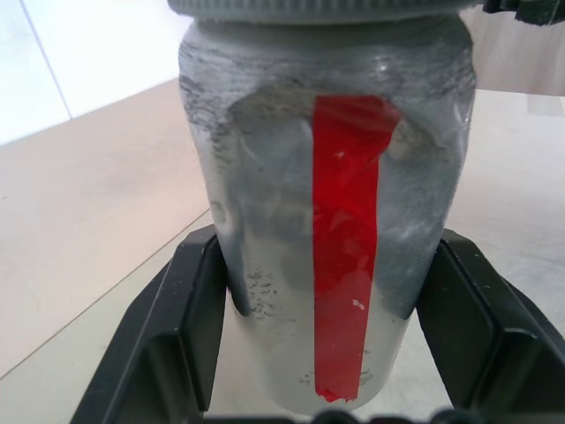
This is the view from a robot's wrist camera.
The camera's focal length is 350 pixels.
From the camera's viewpoint, the farther of the point at 229,265 and the point at 11,275 is the point at 11,275.
Between the point at 93,380 and the jar located at 331,221, the distance is 4.7 centimetres.
The depth of the jar located at 331,221 is 5.9 centimetres.
